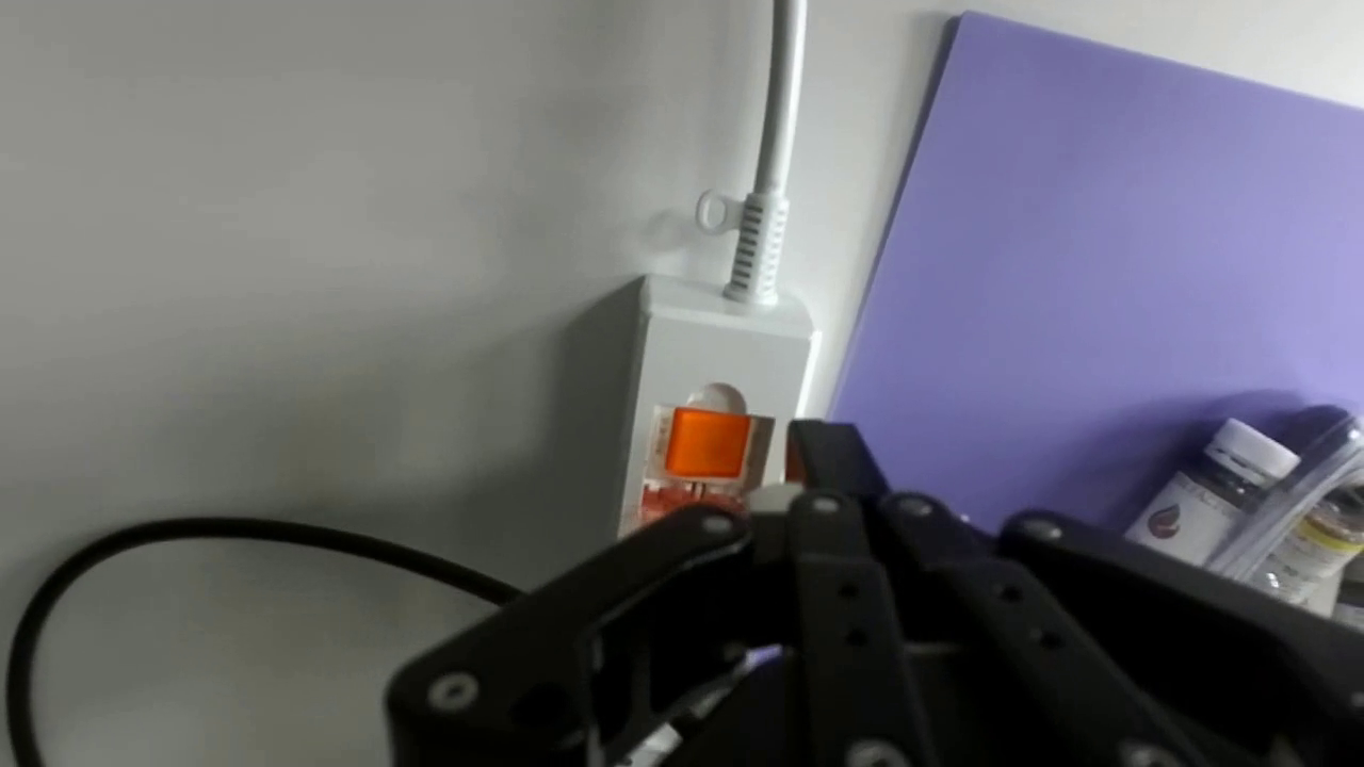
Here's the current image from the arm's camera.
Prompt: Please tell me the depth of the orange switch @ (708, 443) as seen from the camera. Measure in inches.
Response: 8.6

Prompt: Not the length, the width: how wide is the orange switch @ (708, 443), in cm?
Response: 2.2

